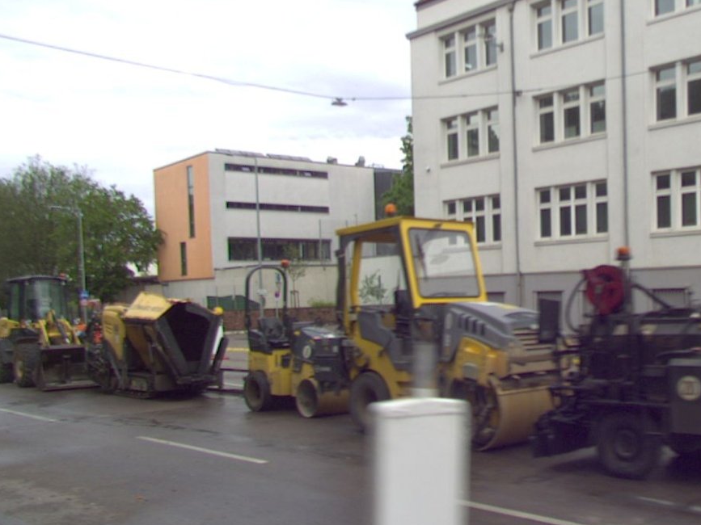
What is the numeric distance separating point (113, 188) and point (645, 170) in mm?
58268

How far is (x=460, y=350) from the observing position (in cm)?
910

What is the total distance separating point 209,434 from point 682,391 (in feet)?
21.3

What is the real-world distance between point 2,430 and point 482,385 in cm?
729

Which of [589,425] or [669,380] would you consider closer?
[669,380]

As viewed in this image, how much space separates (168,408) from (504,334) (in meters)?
7.64

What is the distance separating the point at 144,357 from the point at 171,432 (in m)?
5.82

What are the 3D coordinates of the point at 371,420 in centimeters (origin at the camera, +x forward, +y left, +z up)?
(1027, -28, -195)

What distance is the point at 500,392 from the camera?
28.3 feet

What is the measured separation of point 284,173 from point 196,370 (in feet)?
192

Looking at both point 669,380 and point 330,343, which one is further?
point 330,343

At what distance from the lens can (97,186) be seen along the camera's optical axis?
3070 inches

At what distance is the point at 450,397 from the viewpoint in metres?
9.05

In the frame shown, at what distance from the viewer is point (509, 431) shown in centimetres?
852

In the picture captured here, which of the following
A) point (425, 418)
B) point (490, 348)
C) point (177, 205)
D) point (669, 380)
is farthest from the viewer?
point (177, 205)

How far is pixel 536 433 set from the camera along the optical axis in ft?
24.7

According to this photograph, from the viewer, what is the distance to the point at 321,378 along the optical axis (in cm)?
1099

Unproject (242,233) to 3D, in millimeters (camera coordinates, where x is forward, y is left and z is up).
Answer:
(71190, 8797, 2285)

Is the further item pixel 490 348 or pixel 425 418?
pixel 425 418

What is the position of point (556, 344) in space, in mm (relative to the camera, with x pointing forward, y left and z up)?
(7682, -2015, -777)

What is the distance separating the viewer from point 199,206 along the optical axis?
71.6 meters

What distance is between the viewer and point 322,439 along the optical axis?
32.8 ft

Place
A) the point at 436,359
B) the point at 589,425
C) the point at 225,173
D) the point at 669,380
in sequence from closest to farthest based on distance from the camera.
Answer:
the point at 669,380
the point at 589,425
the point at 436,359
the point at 225,173
